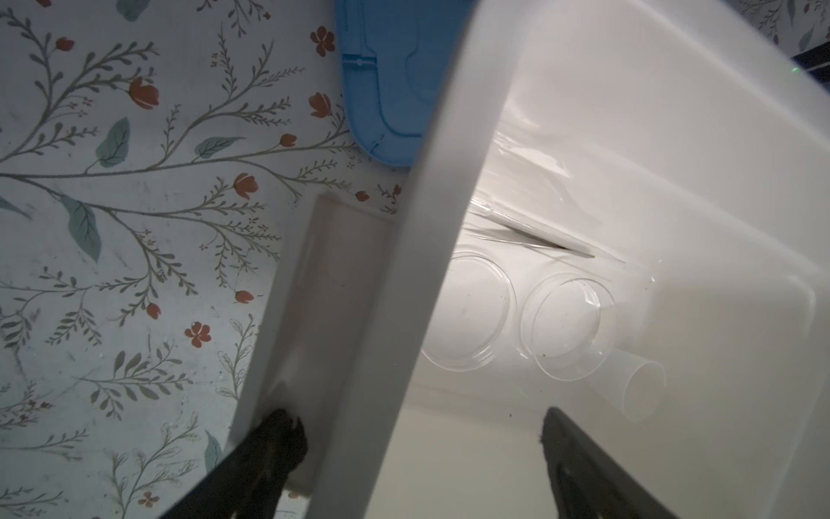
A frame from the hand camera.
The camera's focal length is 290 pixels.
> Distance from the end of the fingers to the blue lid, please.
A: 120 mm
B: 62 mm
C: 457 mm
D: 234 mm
D
